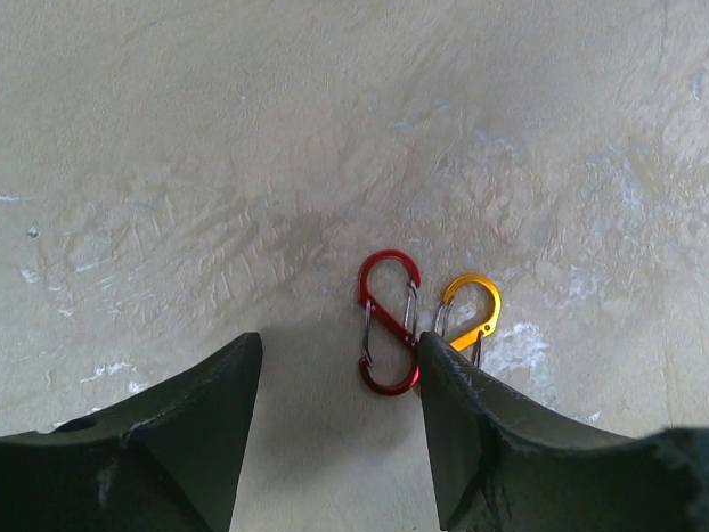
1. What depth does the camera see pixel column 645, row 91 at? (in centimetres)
around 17.4 cm
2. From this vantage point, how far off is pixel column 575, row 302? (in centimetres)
around 16.9 cm
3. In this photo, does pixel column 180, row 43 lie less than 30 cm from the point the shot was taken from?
yep
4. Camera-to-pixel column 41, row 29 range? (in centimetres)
around 14.6 cm
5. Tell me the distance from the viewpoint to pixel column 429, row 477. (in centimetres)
around 16.1 cm
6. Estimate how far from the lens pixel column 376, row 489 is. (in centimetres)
around 15.9 cm
